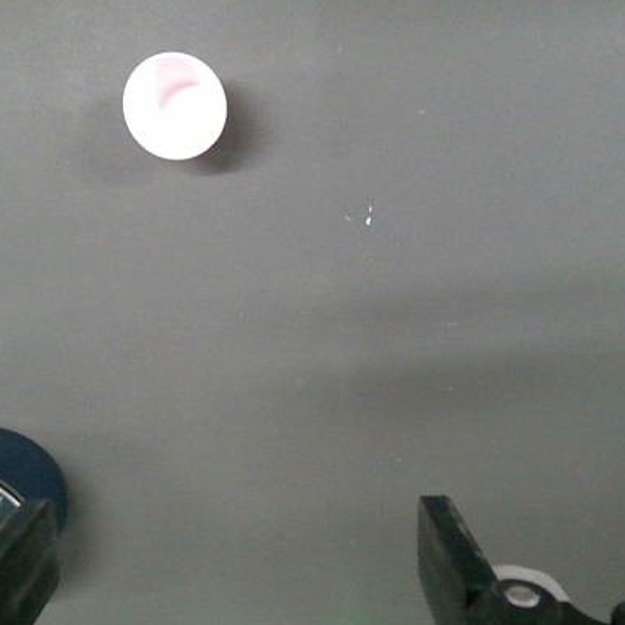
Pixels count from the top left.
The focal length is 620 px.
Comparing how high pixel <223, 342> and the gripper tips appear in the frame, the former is higher.
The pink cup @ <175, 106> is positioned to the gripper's left.
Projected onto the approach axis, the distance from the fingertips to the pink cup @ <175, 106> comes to 356mm.
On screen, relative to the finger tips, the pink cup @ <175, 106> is higher.
